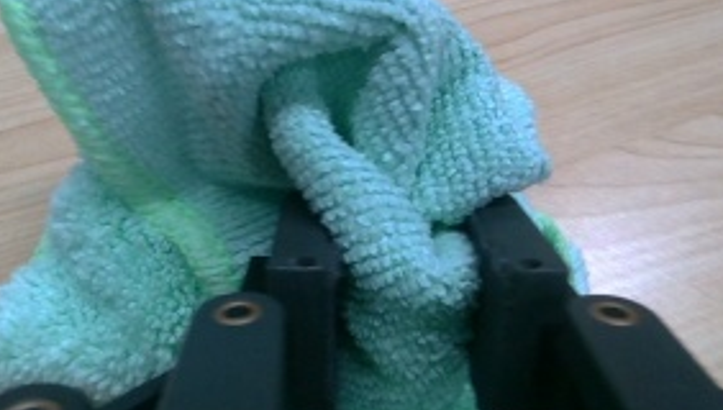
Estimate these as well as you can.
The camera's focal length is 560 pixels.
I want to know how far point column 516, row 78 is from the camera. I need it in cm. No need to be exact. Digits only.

17

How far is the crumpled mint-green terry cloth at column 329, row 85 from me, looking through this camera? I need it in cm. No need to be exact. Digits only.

9

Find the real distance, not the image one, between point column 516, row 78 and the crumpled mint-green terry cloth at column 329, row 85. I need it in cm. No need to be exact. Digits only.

9

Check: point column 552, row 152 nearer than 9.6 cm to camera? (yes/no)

no

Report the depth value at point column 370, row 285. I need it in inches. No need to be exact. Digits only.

3

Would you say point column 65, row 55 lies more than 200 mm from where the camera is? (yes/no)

no

